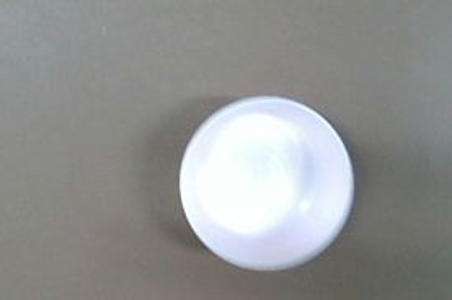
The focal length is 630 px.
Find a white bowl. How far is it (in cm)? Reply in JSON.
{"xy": [266, 180], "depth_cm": 47.1}
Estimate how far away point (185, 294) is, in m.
0.484
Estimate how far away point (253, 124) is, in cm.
45.6
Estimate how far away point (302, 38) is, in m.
0.470
